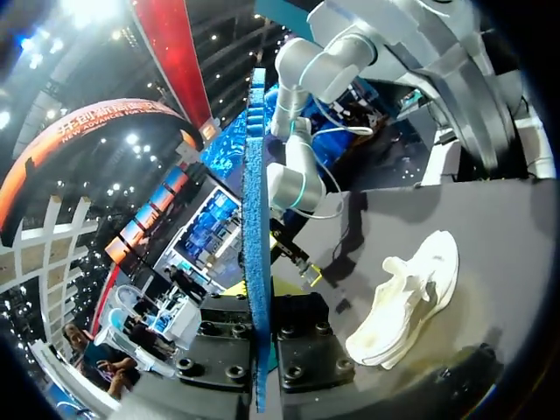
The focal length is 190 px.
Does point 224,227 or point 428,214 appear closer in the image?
point 428,214

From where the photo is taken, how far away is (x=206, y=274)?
5.631m

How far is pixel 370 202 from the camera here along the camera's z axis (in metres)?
0.636

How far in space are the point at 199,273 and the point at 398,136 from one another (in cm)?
646.7

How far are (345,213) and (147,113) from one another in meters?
5.078

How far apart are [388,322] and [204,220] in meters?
5.993

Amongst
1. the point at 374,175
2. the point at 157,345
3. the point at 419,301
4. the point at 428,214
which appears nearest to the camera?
the point at 419,301

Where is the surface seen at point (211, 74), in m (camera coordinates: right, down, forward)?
(-1.854, -4.047, 4.301)

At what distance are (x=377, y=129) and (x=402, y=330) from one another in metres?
4.062

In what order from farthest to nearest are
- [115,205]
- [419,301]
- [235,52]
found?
1. [115,205]
2. [235,52]
3. [419,301]

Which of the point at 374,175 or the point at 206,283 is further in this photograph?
the point at 206,283

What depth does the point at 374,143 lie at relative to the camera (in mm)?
2906

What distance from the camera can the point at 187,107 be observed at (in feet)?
14.265

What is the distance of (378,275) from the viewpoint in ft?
1.273

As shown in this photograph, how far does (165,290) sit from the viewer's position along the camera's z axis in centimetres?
519.4

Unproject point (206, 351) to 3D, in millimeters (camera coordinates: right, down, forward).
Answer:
(-27, 57, 54)

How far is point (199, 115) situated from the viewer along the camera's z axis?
494.2cm

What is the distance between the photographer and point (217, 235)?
18.939ft

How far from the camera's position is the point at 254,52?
175.42 inches

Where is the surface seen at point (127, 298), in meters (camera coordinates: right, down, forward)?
(-4.465, 2.772, 3.861)

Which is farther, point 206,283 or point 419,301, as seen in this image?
point 206,283

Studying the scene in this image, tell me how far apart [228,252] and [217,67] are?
5.891 meters

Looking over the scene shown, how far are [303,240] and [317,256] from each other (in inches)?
8.64
